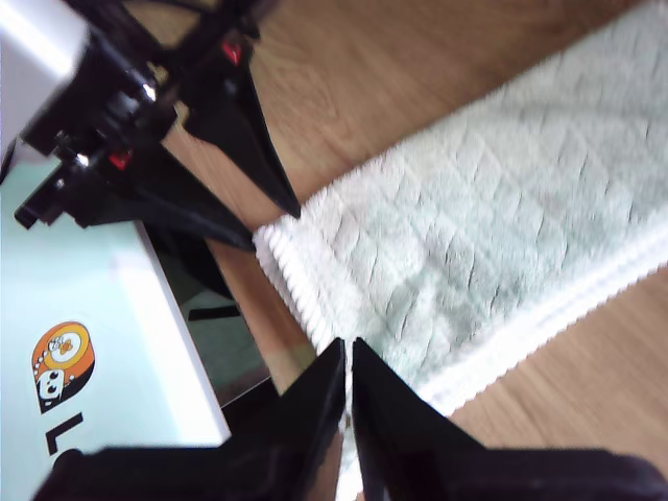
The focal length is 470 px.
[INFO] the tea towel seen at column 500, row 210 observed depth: 24.9cm
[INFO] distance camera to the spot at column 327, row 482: 9.5cm
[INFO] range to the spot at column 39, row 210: 22.8cm
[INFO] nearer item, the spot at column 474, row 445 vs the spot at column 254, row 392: the spot at column 474, row 445
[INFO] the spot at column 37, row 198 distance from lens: 22.6cm
